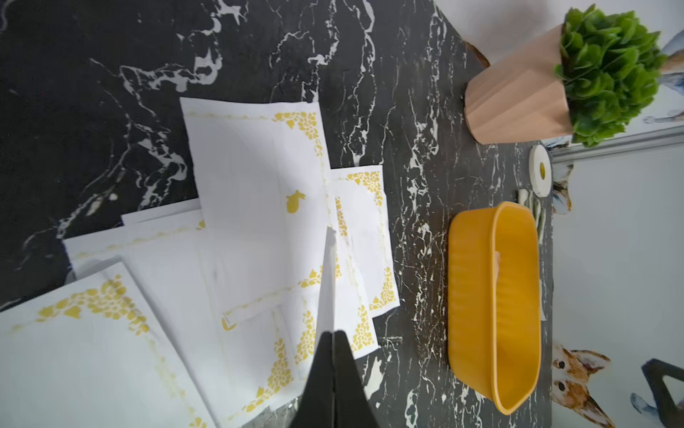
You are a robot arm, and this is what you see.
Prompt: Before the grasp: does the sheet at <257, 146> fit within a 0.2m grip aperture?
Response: yep

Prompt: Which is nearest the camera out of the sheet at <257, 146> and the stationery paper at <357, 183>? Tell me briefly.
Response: Closer: the sheet

